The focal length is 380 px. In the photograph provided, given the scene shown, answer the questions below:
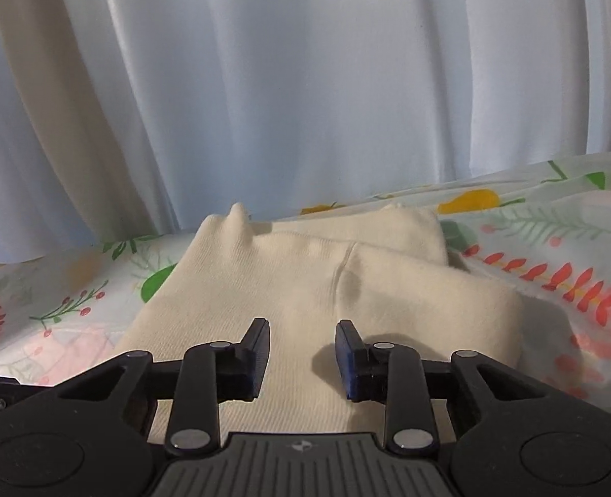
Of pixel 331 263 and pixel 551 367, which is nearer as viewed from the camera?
pixel 551 367

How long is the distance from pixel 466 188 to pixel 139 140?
36.8 cm

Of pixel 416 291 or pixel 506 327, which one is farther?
pixel 416 291

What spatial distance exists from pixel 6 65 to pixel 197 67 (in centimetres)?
27.3

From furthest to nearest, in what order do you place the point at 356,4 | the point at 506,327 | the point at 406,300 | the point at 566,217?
the point at 356,4 > the point at 566,217 > the point at 406,300 > the point at 506,327

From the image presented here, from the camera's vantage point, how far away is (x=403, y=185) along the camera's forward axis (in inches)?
16.58

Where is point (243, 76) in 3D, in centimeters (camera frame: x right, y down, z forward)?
(-6.3, -17.4, 35.5)

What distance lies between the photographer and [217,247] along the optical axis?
0.991 ft

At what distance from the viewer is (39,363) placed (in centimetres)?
28.5

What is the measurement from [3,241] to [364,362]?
0.665 m

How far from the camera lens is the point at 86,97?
1.203 ft

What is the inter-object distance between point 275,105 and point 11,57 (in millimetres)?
331

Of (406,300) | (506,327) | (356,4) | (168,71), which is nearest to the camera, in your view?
(506,327)

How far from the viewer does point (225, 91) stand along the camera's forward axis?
36.4 centimetres

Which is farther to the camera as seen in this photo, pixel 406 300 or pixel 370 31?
pixel 370 31

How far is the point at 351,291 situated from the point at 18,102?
47.1cm

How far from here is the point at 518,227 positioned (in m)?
0.272

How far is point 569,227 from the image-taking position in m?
0.242

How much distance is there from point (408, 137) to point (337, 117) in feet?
0.258

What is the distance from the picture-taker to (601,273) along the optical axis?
19.6 centimetres

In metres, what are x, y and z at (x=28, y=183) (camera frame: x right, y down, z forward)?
(-0.397, -0.091, 0.433)

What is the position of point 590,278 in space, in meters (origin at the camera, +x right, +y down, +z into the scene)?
(0.188, 0.021, 0.198)

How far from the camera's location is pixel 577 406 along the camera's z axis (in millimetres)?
57
